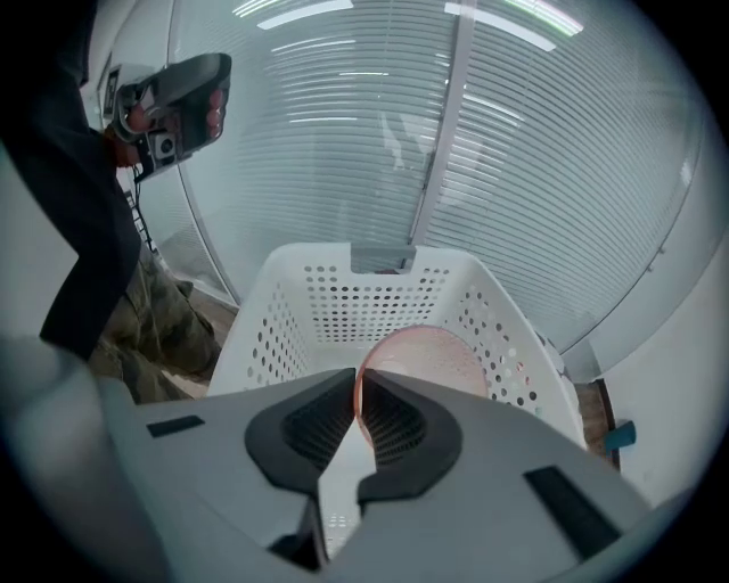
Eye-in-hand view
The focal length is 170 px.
Roughly how far is the point at (431, 265) from the point at (429, 245) in the actual scene in cm?
approximately 37.1cm
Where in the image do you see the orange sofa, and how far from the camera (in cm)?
I can't tell, because I don't see any orange sofa.
